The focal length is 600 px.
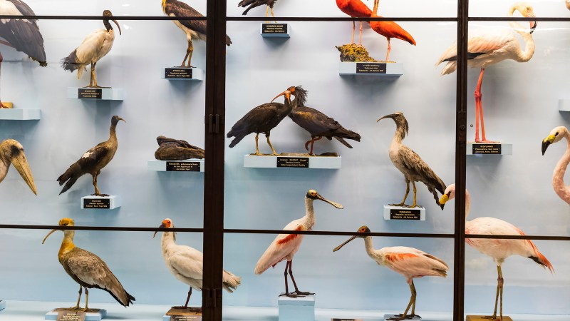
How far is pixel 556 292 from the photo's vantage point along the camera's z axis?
3.22 metres

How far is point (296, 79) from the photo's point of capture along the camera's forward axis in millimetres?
3246

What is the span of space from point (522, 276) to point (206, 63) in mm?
2014

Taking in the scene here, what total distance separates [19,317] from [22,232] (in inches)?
18.0

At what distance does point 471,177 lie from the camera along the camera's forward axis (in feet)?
10.5

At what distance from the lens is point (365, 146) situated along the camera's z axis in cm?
323

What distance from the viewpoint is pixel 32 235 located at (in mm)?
3320

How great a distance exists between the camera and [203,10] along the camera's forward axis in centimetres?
319

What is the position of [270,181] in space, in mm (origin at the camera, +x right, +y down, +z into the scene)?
(-79, 113, 3260)

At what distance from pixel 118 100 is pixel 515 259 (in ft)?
7.52

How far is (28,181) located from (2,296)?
0.65 meters

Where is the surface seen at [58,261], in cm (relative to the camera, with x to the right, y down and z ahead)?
(-124, 55, 331)

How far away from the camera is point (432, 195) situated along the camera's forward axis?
320 centimetres

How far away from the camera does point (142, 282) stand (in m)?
3.30

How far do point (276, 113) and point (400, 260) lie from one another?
102cm

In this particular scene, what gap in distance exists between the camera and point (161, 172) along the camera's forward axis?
328 cm

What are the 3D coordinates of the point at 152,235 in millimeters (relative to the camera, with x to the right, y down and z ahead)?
(-722, 404, 3285)

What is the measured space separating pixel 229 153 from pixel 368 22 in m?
1.01
